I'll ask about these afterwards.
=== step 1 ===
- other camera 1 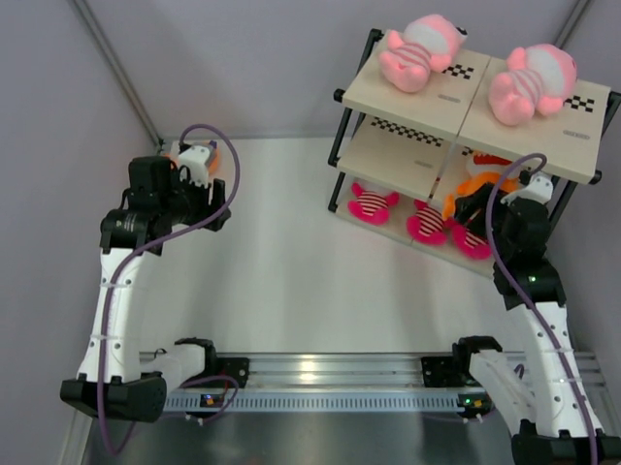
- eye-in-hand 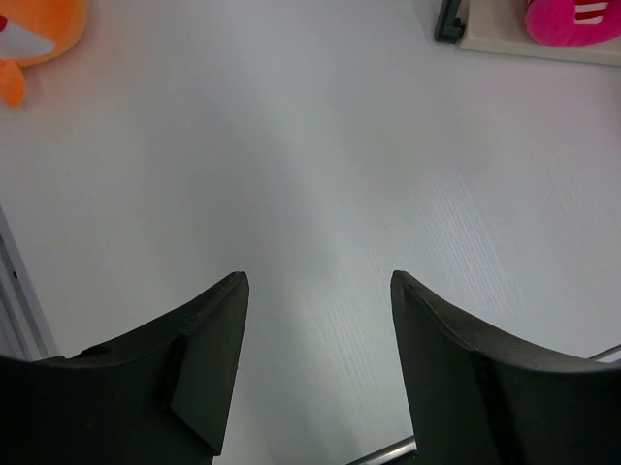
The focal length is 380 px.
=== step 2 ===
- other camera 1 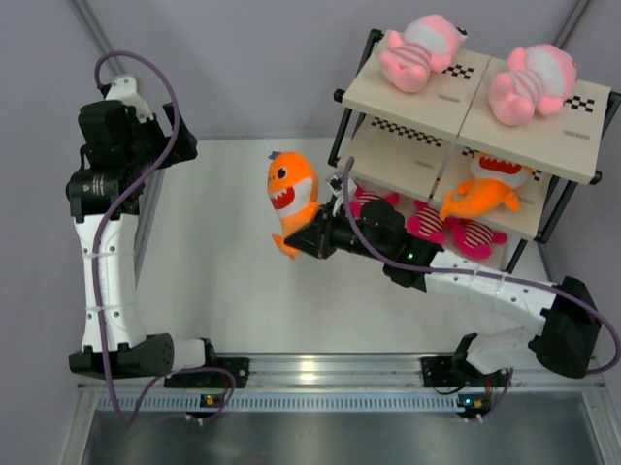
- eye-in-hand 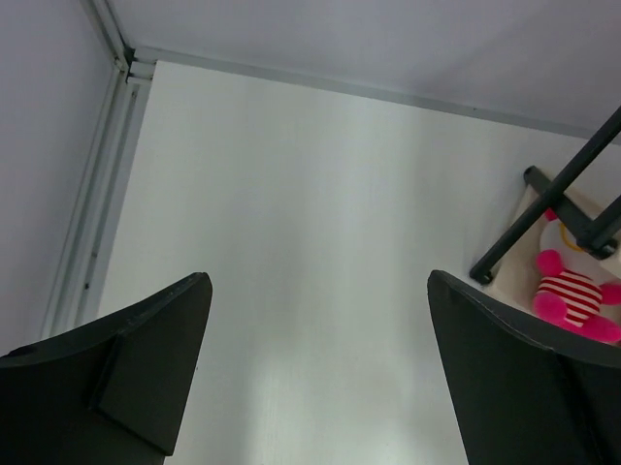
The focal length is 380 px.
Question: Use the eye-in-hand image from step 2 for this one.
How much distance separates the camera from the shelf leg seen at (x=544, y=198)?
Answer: 19.7 in

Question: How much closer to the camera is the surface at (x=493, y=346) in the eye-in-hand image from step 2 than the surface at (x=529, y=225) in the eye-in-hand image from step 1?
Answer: 13.5 in

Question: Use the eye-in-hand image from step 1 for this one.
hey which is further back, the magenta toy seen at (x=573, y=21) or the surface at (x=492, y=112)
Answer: The surface at (x=492, y=112)

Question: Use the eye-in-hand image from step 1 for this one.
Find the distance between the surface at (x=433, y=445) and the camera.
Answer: 3.8 in

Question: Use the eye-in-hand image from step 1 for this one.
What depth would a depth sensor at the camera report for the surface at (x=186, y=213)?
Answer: 16.5 in

